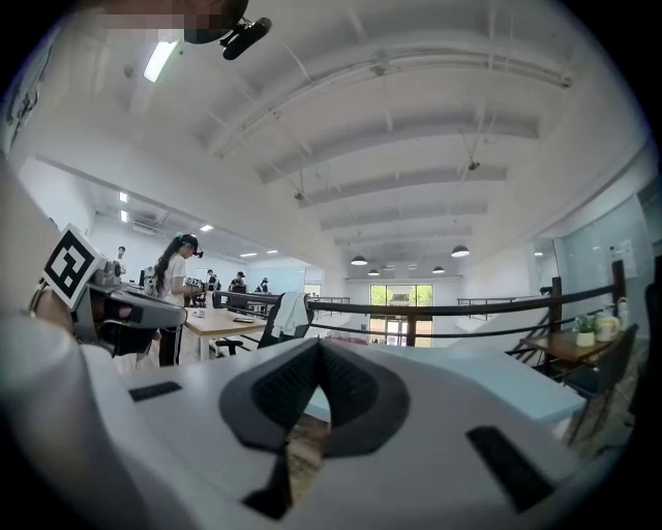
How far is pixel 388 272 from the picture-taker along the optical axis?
6134mm

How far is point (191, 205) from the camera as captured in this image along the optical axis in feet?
6.206

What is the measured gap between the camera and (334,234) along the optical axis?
19.787 feet

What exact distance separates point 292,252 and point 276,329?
10.053 feet

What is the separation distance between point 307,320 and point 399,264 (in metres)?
5.860

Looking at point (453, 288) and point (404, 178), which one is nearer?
point (404, 178)

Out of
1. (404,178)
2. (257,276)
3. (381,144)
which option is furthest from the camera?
(257,276)

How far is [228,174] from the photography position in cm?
240.3

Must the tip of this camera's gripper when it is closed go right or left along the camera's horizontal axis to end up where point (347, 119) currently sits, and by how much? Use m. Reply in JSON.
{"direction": "right", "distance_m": 0.325}

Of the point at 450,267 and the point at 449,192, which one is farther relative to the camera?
the point at 450,267

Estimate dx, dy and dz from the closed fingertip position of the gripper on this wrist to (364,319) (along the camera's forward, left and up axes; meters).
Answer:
(6.968, -1.828, -2.604)

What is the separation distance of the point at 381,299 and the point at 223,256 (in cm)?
652.9

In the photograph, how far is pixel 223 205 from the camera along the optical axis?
2415 mm

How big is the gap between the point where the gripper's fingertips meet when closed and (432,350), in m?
1.063

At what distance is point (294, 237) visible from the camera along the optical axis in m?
4.202

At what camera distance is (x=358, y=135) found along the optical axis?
2165 mm

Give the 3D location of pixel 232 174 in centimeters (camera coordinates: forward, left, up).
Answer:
(247.3, 178.4, 169.2)

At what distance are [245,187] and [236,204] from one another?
445 mm

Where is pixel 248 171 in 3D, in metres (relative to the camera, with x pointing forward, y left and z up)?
(2.790, 1.613, 1.921)

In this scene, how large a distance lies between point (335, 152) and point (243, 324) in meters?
2.911

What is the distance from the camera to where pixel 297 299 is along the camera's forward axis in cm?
134.1

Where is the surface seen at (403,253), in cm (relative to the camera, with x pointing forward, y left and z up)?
(602.1, -318.8, 42.6)

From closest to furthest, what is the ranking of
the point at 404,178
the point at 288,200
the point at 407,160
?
the point at 407,160, the point at 404,178, the point at 288,200

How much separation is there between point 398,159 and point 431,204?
2.037 metres

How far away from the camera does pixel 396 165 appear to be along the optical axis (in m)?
2.823

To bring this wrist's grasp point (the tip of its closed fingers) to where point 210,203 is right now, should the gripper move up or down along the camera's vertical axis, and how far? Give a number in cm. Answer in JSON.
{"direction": "up", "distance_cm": 106.0}

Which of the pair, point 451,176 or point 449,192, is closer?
point 451,176
